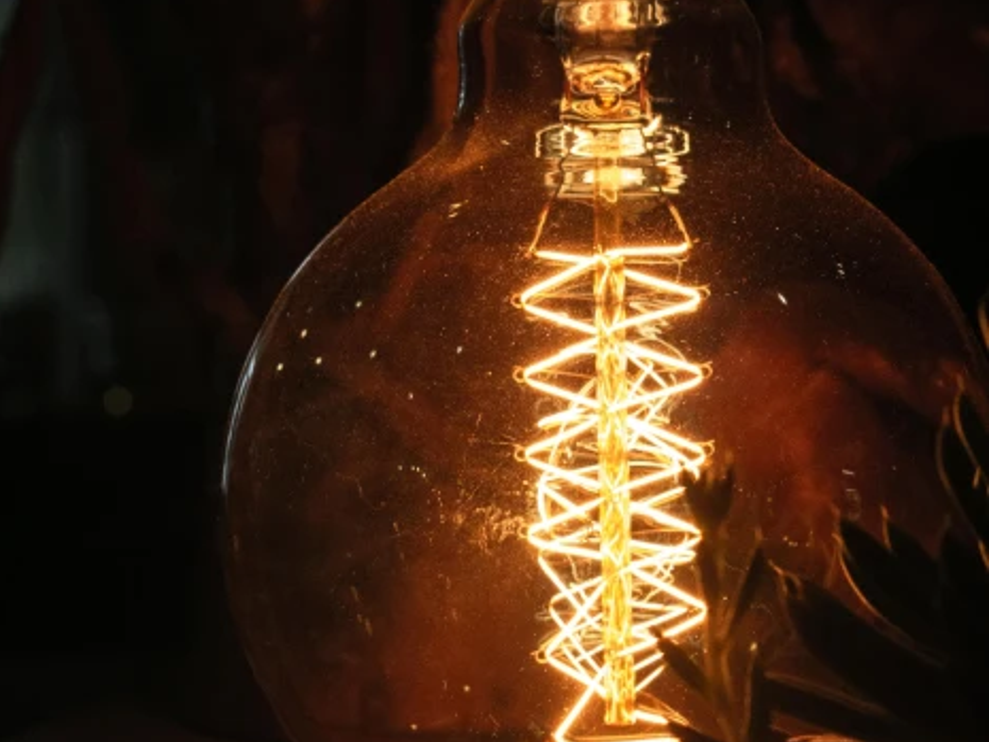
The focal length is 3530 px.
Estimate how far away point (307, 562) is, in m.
0.45
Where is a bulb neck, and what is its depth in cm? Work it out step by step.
Position in the image: (609, 49)
Endpoints: (464, 58), (758, 45)
Size in pixels = √((758 - 464)² + (58 - 45)²) = 294 px
Physical size ≈ 3.8 cm
Distance from the camera = focal length × physical size / size in pixels = 3530 × 3.8 / 294 = 45.6 cm
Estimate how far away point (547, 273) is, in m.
0.44
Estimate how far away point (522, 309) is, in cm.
44.2
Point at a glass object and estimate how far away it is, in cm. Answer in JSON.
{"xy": [571, 428], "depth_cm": 44.3}
